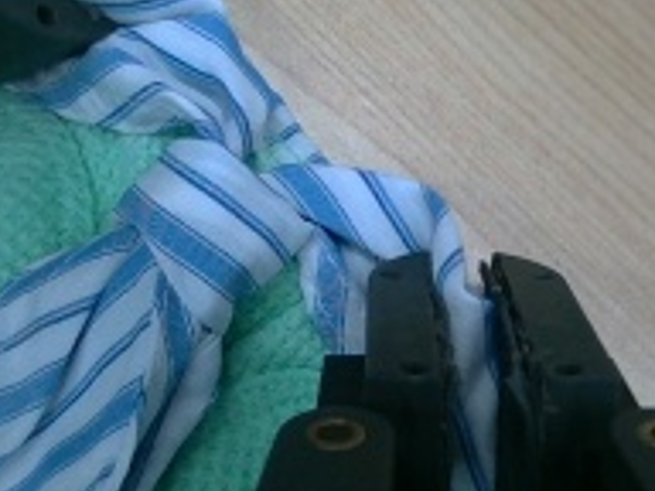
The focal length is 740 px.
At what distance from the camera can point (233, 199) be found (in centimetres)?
8.3

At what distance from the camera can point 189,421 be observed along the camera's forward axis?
84 millimetres

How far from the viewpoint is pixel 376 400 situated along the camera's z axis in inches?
2.79

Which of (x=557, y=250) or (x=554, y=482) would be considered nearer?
(x=554, y=482)

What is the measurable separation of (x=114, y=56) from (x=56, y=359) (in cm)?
4.2

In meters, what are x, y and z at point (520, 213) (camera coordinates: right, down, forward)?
(0.031, -0.005, 0.117)

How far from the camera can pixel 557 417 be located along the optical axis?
6.9cm

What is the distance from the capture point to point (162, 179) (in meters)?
0.085

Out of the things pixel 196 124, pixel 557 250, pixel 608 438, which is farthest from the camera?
pixel 557 250

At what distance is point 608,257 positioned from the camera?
114mm

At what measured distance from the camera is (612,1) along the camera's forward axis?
0.410ft

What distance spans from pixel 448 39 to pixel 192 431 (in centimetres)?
7.8

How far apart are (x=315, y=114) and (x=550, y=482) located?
0.074 meters

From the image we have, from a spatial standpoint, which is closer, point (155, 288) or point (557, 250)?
point (155, 288)

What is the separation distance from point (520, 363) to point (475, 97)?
59 millimetres

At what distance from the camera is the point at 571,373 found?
0.235 feet

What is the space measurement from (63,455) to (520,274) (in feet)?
0.182

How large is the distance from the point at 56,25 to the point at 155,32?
21 millimetres

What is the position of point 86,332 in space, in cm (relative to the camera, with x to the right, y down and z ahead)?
(-2.7, 1.0, 8.5)

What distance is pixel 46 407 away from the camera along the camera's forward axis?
0.084m

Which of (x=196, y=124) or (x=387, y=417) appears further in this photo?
(x=196, y=124)

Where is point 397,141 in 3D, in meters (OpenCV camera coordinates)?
(0.012, -0.017, 0.122)

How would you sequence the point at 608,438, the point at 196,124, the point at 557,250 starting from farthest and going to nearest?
the point at 557,250
the point at 196,124
the point at 608,438
